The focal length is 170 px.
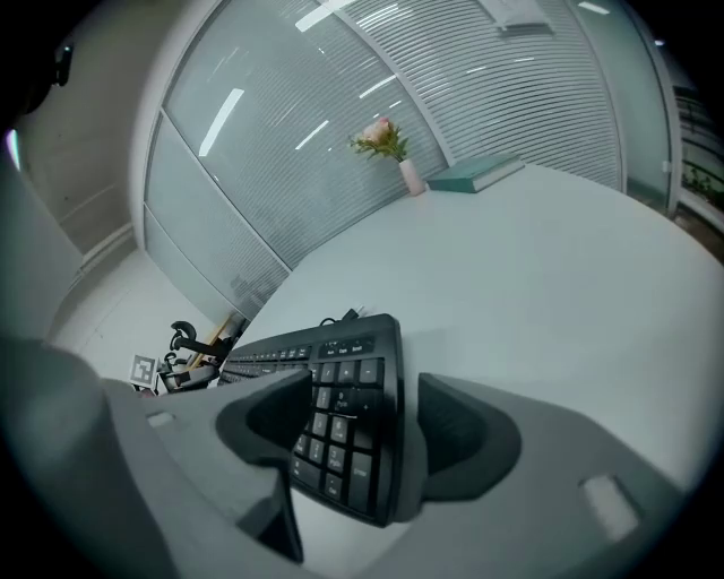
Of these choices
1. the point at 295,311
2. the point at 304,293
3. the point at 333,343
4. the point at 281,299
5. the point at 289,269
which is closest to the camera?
the point at 333,343

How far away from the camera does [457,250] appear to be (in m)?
0.224

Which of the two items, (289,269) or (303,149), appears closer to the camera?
(303,149)

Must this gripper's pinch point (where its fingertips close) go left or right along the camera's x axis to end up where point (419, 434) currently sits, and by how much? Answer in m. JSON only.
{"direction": "right", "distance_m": 0.047}

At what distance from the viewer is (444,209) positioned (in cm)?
35.1

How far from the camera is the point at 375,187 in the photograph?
2.302ft

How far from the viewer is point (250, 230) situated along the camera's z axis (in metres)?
0.968

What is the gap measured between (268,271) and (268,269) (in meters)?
0.022

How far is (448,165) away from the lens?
58.4cm

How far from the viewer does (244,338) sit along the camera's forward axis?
0.514 meters

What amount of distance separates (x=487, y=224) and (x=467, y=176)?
16.8cm

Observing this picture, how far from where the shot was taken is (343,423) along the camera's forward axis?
9.6 cm

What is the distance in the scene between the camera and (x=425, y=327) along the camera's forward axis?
0.166 meters

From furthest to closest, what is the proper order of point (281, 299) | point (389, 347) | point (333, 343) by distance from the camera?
point (281, 299)
point (333, 343)
point (389, 347)

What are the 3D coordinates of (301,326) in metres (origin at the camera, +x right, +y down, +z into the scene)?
(-0.125, 0.079, 0.333)

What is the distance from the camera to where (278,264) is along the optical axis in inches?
43.70

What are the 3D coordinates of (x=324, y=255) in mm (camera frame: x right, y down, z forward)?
(-160, -134, 687)

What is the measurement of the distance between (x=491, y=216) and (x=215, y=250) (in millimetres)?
1710

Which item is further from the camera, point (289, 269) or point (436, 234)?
point (289, 269)

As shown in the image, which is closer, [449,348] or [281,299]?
[449,348]

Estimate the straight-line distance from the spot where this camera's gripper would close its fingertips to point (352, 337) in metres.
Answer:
0.040

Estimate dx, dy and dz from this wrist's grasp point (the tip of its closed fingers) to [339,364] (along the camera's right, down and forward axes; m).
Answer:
(-0.012, 0.011, 0.028)

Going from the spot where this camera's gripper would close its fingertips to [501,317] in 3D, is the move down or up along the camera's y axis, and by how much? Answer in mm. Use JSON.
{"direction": "up", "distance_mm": 27}

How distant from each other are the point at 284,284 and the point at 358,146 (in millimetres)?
676

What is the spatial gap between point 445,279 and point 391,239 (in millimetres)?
225

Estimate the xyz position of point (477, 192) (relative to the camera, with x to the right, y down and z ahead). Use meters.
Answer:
(0.256, -0.211, 0.311)

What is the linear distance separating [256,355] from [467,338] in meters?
0.263
